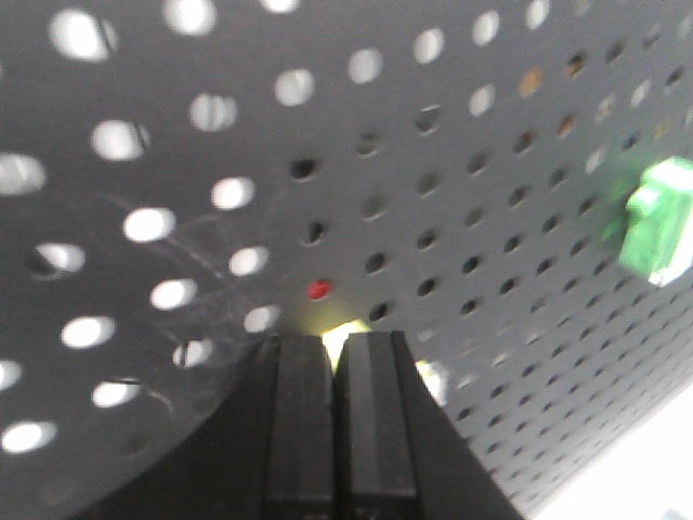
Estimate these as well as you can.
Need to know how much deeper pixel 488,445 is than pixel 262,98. 117 mm.
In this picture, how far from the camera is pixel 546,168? 150 mm.
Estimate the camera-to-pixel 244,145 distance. 102 mm.
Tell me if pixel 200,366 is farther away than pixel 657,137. No.
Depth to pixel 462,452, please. 75 mm.
